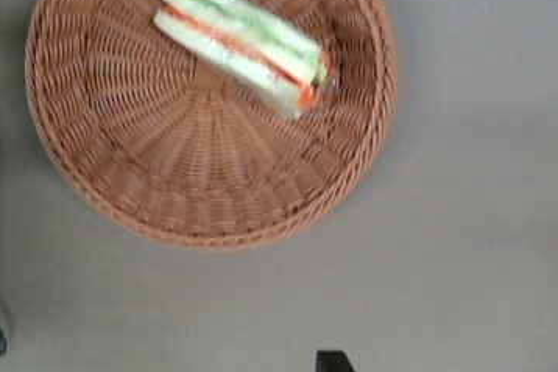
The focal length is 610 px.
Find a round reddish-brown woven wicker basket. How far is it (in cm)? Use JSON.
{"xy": [176, 153], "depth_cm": 53.7}
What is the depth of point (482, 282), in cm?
59.0
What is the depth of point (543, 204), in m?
0.563
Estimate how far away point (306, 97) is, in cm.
42.2
